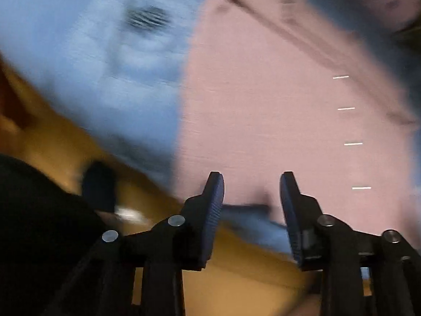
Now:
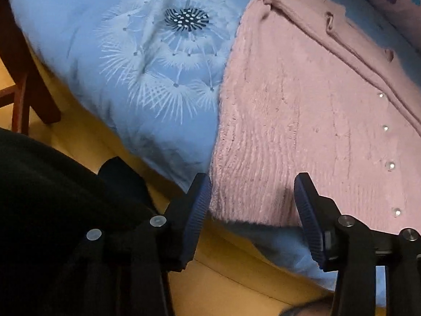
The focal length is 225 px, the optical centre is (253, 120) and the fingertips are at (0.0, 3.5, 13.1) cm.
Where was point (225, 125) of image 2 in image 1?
[189, 120]
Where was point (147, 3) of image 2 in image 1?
[108, 6]
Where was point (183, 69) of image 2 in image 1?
[146, 69]
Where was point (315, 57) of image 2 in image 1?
[275, 45]
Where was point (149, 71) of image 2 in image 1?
[115, 74]
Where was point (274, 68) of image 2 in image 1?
[233, 60]
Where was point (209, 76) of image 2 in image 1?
[171, 74]
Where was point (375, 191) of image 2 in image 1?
[339, 172]
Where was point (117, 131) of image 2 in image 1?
[90, 133]
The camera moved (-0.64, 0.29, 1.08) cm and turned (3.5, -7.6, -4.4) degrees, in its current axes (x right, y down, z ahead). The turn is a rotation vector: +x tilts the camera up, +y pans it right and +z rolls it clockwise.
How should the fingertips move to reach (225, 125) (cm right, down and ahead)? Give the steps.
In image 1: (189, 120)
Lens distortion: small
Without the rotation = (189, 120) rotated by (-3.5, 7.6, 4.4) degrees = (220, 130)
Shift in x = 220 - 225 = -5 px, too small to triangulate
Depth by eye: about 14.6 cm
Right of the camera = (x - centre x) * depth / focal length = (225 - 253) * 14.6 / 225 = -1.8 cm
Down from the camera = (y - centre y) * depth / focal length = (125 - 120) * 14.6 / 225 = 0.3 cm
Offset = (right, down, depth) - fingertips = (-1.8, 0.3, 14.6) - (0.0, 3.5, 13.1) = (-1.8, -3.2, 1.5) cm
Would closing now pinch that exact spot? no
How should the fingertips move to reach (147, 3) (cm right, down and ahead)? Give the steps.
In image 1: (108, 6)
Lens distortion: too large to triangulate
Depth by eye: about 18.1 cm
Right of the camera: about -10.4 cm
Down from the camera: about -11.5 cm
Offset = (right, down, depth) - fingertips = (-10.4, -11.5, 18.1) - (0.0, 3.5, 13.1) = (-10.4, -15.0, 5.0) cm
Would closing now pinch that exact spot? no
